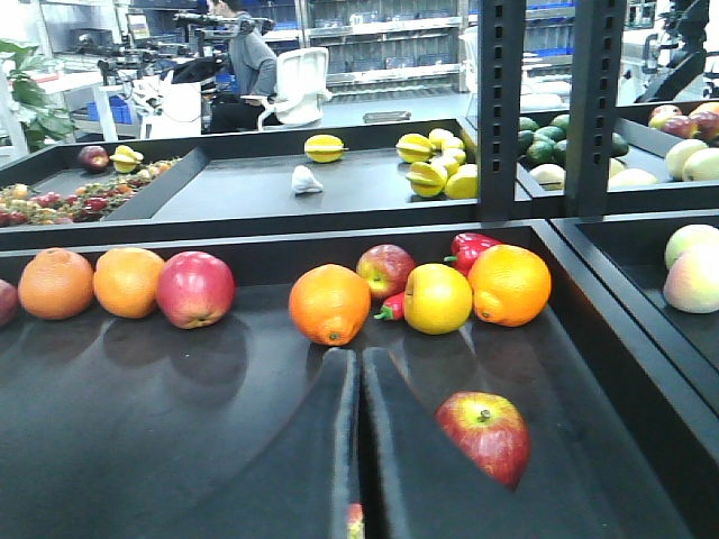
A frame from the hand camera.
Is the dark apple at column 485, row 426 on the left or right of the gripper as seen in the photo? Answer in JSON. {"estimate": "right"}
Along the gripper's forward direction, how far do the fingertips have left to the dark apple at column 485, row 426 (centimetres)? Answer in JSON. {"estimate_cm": 22.5}
